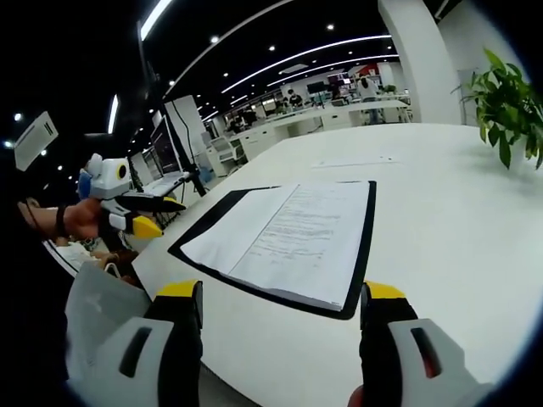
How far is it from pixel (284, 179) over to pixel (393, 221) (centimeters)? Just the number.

37.5

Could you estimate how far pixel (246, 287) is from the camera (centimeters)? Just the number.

25.4

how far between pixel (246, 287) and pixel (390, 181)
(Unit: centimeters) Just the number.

37.2

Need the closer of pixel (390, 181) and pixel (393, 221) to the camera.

pixel (393, 221)

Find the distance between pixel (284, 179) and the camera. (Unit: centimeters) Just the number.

57.0

